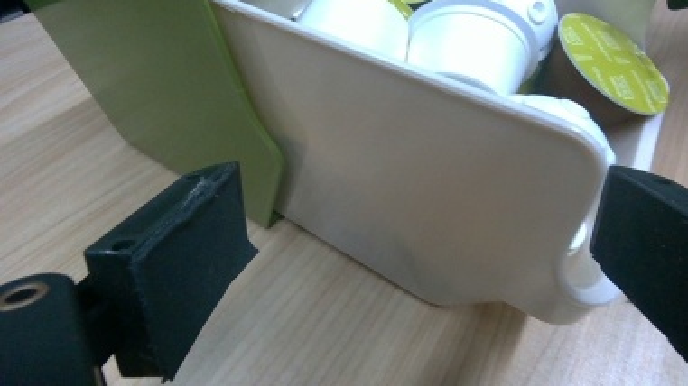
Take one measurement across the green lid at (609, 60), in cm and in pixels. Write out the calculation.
Actual size ≈ 5.3 cm
Edges: (565, 16), (659, 110)
Size in pixels = √((659 - 565)² + (110 - 16)²) = 133 px
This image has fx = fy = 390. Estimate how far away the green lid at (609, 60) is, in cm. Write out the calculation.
Depth = focal length · actual size / size in pixels = 390 · 5.3 / 133 = 15.5 cm
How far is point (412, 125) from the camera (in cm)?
8.1
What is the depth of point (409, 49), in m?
0.14
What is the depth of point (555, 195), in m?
0.07
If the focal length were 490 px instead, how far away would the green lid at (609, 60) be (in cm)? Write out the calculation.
Depth = focal length · actual size / size in pixels = 490 · 5.3 / 133 = 19.5 cm
